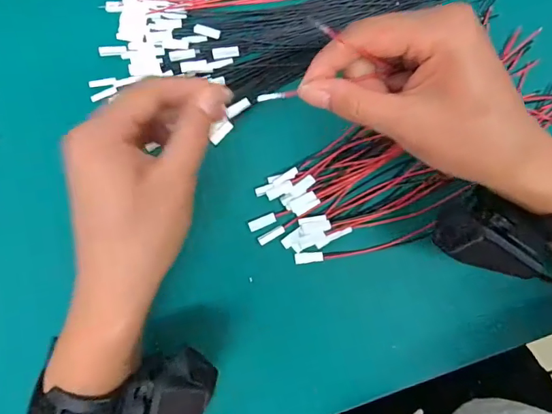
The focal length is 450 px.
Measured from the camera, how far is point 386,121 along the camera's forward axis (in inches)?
8.70

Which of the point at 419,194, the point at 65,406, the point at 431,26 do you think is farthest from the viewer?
the point at 419,194

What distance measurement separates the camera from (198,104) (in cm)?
23.3

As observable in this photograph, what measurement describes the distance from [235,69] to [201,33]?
0.038 m

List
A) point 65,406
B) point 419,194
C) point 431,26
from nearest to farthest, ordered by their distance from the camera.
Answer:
point 431,26, point 65,406, point 419,194

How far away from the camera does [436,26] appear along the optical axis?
19.6 cm

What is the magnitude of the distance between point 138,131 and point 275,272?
0.149 metres

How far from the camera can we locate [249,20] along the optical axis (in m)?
0.332

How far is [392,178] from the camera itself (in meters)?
0.325

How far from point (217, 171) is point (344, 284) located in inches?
4.81

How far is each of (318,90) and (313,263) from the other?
138 mm

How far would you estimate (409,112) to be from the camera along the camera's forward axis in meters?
0.215

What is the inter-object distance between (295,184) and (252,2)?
0.149 m

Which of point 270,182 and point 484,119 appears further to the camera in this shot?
point 270,182

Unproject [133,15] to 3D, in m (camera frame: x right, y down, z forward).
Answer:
(-0.110, -0.148, 0.323)

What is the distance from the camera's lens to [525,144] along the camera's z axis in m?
0.214

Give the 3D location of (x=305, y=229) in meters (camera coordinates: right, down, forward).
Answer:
(0.020, 0.012, 0.316)

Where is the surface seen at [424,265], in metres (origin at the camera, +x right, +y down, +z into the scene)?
(0.103, 0.038, 0.327)

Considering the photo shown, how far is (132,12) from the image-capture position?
12.71 inches

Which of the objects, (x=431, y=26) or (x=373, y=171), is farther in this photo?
(x=373, y=171)

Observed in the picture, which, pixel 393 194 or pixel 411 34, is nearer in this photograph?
pixel 411 34

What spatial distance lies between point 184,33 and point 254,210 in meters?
0.145

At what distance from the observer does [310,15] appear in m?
0.331
